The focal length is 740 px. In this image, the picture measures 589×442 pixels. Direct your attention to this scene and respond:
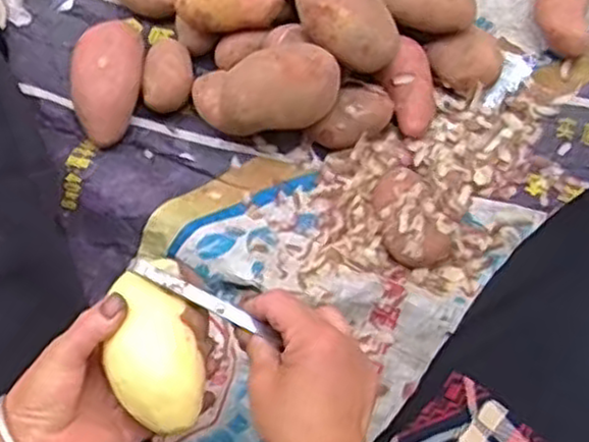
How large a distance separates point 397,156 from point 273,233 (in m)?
0.162

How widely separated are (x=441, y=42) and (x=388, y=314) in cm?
30.6

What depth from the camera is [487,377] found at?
0.471 m

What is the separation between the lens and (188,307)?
48.1 cm

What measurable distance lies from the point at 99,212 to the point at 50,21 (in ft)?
0.820

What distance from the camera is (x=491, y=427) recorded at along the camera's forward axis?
0.434 meters

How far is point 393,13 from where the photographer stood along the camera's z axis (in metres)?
0.794

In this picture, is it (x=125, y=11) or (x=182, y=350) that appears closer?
(x=182, y=350)

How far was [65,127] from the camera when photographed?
858mm

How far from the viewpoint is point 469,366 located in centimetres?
48.3

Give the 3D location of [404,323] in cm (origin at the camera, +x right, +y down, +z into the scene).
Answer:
(11.5, 10.8, 77.6)

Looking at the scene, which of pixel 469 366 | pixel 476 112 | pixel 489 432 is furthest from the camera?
pixel 476 112

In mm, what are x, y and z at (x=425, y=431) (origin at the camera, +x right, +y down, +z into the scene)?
(82, 131, 460)

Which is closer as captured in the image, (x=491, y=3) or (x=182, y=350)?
(x=182, y=350)

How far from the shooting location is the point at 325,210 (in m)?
0.827

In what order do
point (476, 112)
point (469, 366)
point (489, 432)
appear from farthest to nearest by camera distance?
1. point (476, 112)
2. point (469, 366)
3. point (489, 432)

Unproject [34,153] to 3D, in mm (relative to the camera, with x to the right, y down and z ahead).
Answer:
(-260, -68, 743)

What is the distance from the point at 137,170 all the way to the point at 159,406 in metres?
0.422

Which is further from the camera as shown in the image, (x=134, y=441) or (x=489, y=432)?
(x=134, y=441)

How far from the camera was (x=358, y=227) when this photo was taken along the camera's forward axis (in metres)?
0.805

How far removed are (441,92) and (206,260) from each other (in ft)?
1.062

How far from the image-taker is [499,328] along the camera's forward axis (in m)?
0.478

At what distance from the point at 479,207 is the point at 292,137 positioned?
8.72 inches
